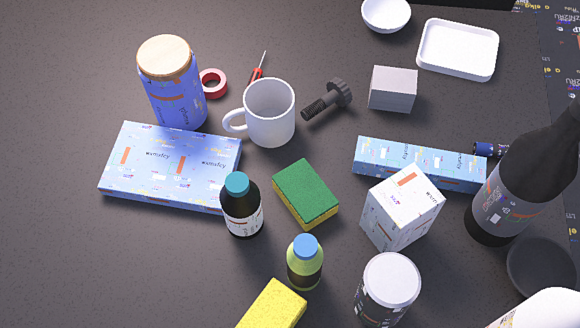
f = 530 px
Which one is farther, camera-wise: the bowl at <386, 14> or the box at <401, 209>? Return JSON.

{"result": "bowl"}

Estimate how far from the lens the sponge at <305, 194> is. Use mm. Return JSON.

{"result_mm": 752}

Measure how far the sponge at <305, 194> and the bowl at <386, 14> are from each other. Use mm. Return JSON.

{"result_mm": 406}

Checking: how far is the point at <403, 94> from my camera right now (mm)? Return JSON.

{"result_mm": 819}

